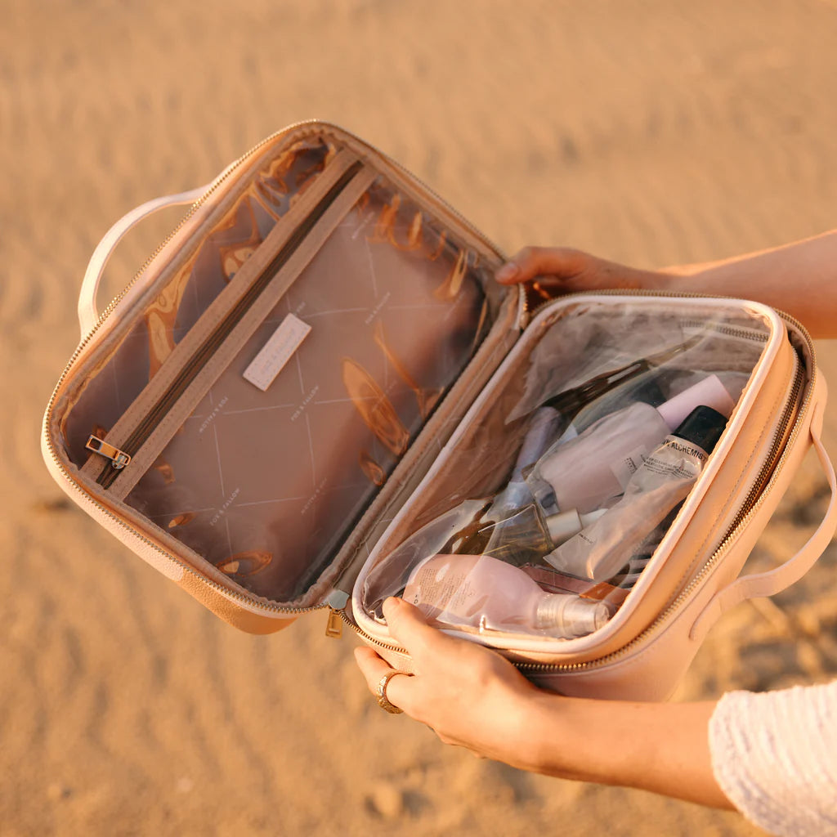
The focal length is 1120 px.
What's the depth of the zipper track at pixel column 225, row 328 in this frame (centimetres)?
65.1 centimetres.
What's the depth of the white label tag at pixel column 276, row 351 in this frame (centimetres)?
65.8 centimetres.
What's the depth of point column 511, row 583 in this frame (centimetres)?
59.7 centimetres.
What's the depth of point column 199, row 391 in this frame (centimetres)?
63.5 centimetres.
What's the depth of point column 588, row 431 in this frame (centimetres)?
66.5 centimetres.
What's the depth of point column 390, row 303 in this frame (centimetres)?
70.3 centimetres.
